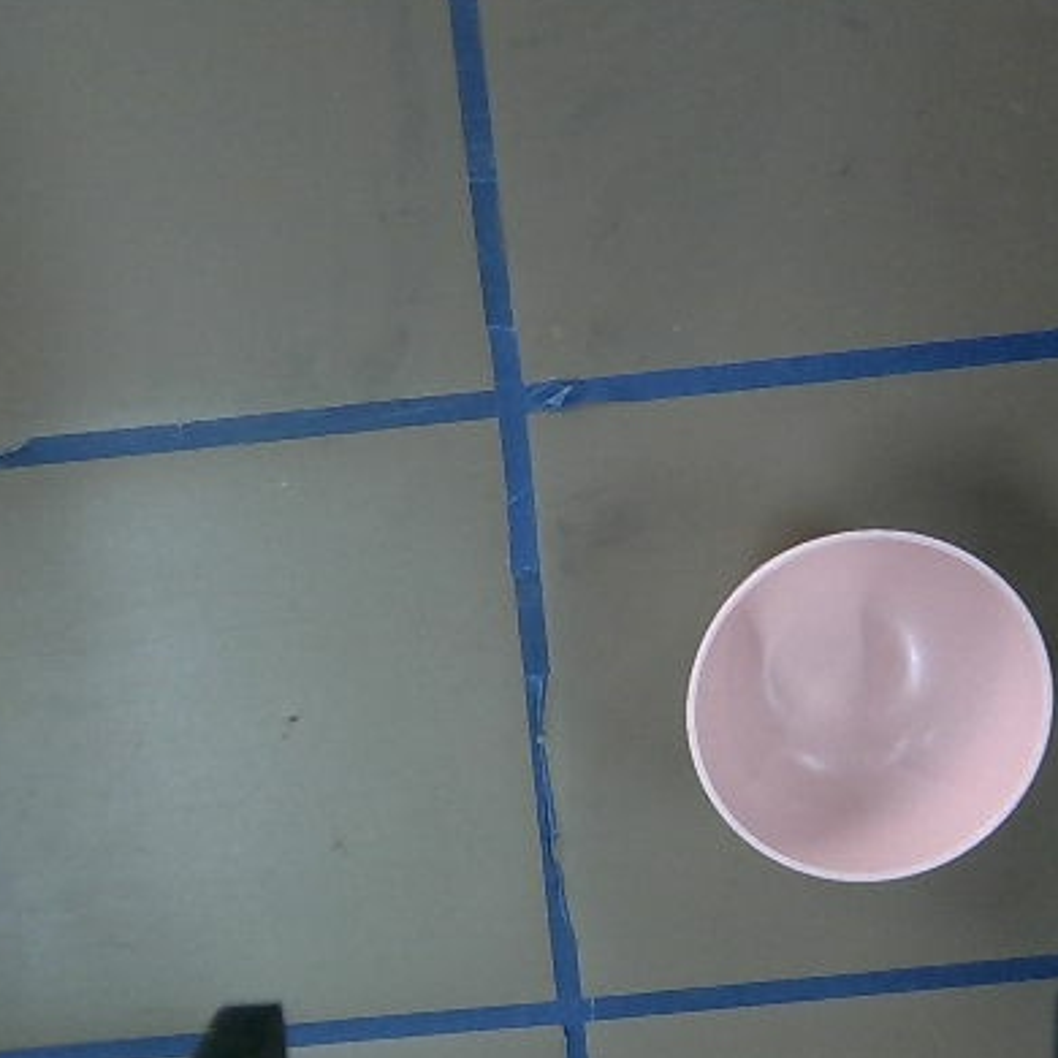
Q: Give me the width of the bowl seen at (869, 703), please. Use centimetres.
A: 11.8 cm wide.
